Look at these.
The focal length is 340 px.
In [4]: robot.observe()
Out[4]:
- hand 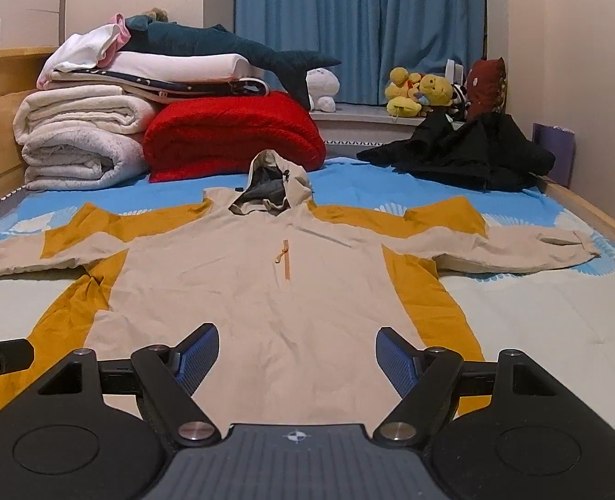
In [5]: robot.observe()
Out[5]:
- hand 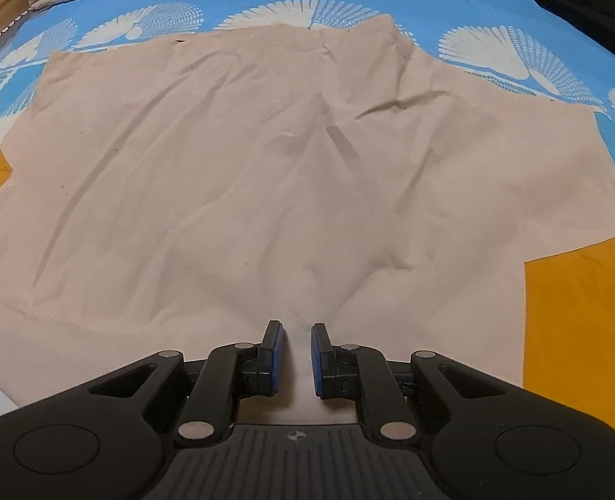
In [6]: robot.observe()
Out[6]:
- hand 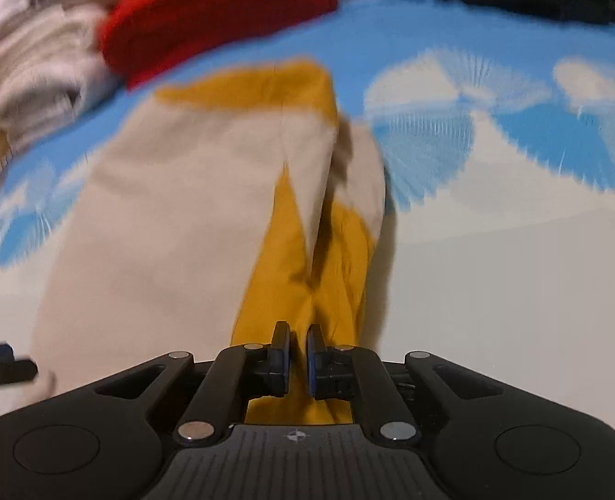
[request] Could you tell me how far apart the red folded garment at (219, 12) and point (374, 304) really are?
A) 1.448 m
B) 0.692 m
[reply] B
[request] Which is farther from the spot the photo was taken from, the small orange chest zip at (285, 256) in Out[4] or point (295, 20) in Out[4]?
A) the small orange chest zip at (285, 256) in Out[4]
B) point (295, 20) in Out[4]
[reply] B
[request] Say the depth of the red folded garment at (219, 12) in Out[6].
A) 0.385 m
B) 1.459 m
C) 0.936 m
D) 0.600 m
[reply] D
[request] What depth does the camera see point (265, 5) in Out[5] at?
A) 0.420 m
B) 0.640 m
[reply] A
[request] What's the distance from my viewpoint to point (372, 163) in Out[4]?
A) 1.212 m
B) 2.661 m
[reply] A
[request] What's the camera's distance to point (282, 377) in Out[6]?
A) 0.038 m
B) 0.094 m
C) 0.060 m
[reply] B
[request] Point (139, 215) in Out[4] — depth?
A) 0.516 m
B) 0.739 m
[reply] B
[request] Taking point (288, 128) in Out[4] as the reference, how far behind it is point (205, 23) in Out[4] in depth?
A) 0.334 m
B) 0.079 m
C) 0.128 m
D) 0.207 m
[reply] A
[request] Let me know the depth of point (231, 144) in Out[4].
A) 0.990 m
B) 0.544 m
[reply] A
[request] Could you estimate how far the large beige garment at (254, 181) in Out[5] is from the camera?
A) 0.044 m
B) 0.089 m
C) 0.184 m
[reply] C
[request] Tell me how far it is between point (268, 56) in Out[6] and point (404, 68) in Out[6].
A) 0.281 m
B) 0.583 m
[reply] A
